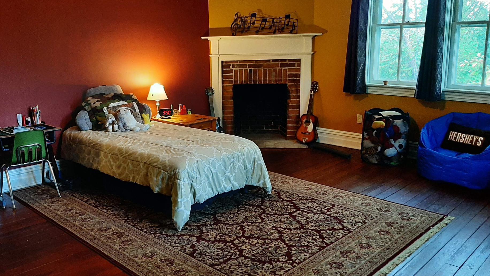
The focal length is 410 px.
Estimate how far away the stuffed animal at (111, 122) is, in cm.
440.3
